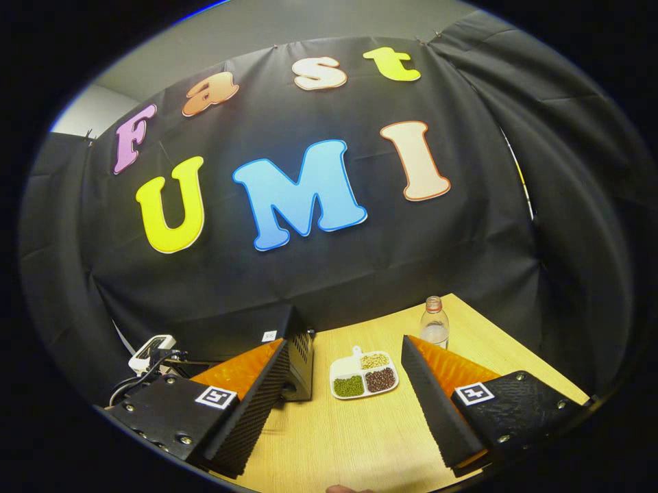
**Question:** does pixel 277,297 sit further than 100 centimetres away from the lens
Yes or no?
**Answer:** No.

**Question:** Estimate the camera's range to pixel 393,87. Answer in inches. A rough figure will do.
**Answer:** 26 inches.

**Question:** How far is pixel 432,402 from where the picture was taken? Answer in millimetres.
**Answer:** 66 millimetres.

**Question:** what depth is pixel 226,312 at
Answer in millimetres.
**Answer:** 676 millimetres.

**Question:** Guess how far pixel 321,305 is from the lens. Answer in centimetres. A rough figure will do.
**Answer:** 71 centimetres.

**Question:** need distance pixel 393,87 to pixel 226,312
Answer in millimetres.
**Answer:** 1167 millimetres.

